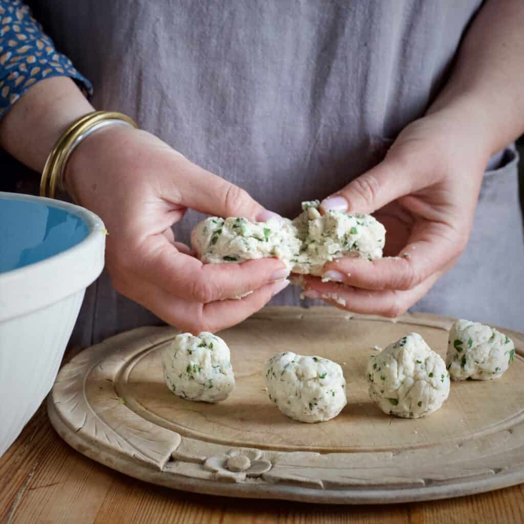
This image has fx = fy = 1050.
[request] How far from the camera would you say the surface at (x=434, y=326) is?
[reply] 0.736 m
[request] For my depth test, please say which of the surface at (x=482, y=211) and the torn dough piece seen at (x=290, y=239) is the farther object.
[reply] the surface at (x=482, y=211)
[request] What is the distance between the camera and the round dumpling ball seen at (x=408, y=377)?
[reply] 0.605 m
